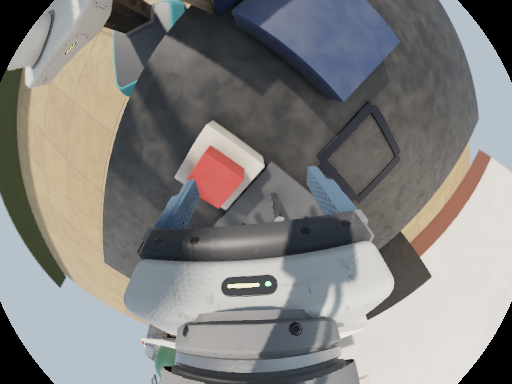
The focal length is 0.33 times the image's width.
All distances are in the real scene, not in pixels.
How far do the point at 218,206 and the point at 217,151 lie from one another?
83 mm

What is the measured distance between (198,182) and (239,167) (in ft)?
0.211

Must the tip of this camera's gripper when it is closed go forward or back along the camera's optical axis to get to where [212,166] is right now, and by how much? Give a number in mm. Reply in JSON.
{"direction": "forward", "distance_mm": 54}

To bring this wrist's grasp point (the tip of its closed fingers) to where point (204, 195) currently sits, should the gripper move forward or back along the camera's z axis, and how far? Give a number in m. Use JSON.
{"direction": "forward", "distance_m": 0.077}

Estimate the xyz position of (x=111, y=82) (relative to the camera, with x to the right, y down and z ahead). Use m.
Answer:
(-1.027, -0.778, 0.688)

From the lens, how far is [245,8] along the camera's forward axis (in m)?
0.121

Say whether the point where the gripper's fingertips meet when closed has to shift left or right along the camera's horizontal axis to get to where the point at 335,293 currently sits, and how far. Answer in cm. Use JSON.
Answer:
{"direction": "right", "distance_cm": 3.0}

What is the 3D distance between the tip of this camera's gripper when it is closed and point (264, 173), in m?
0.142

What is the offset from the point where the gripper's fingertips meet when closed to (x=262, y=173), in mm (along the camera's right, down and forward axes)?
(16, -23, 139)

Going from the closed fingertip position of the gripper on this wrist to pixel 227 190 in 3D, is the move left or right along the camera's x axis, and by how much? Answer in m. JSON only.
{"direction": "left", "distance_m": 0.037}

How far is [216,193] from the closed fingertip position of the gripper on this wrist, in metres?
0.094

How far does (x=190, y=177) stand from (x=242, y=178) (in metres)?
0.074

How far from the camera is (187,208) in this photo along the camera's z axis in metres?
0.134

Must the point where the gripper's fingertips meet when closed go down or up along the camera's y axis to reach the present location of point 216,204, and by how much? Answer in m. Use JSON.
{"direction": "down", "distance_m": 0.030}

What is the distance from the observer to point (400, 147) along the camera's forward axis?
0.932ft

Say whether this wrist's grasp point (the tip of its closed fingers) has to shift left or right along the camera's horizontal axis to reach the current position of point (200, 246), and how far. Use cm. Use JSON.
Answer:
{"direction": "left", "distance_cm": 2.0}

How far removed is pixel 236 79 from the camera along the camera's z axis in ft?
0.737

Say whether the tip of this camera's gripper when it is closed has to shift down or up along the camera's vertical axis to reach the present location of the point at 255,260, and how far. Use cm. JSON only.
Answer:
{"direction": "down", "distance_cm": 3.7}

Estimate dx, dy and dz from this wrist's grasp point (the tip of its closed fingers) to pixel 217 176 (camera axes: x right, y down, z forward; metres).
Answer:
(-0.049, -0.011, 0.062)

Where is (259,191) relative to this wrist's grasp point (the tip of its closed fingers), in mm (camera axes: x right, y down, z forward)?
(11, 10, 158)
